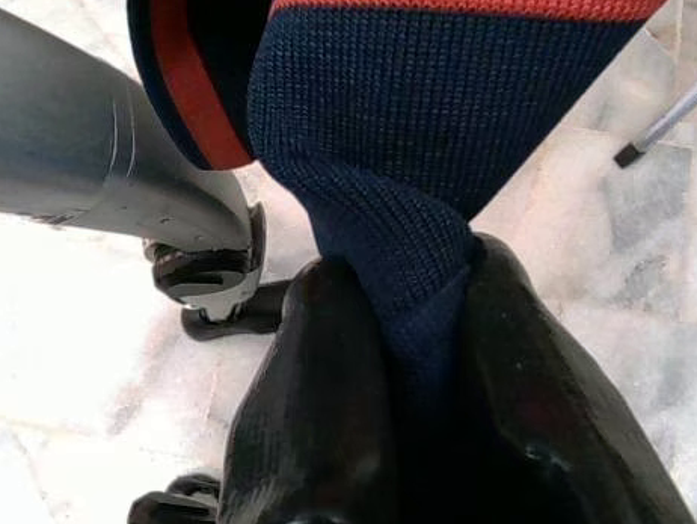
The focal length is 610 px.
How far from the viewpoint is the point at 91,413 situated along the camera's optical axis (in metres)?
0.83

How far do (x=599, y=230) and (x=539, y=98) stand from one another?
33.66 inches

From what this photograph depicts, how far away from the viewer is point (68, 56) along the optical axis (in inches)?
11.22

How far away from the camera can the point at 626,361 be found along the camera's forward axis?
0.80 m

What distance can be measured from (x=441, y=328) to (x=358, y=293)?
11 millimetres

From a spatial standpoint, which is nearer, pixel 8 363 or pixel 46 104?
pixel 46 104

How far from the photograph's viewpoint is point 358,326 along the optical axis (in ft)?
0.22

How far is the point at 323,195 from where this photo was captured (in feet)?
0.25

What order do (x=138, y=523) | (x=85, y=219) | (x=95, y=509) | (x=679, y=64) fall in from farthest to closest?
(x=679, y=64) > (x=95, y=509) > (x=138, y=523) > (x=85, y=219)

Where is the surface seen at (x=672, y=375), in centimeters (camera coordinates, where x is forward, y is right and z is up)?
(78.9, 42.0, -14.7)

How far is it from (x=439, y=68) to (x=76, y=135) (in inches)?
10.01

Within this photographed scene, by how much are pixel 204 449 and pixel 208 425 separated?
1.25 inches

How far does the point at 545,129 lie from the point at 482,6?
1.8 cm

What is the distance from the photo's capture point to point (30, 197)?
0.949 ft

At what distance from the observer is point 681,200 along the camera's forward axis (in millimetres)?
870

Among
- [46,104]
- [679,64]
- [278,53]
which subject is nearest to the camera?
[278,53]

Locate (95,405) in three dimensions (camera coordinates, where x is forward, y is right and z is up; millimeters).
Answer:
(830, -354, -201)

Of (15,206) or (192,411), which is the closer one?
(15,206)

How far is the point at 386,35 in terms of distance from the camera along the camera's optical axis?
0.07 metres

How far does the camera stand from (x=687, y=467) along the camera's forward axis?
0.75 meters

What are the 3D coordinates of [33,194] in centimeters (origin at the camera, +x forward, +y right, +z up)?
(28.8, -15.1, 3.2)

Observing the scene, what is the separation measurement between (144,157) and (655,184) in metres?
0.79

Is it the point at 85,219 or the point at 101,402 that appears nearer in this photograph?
the point at 85,219
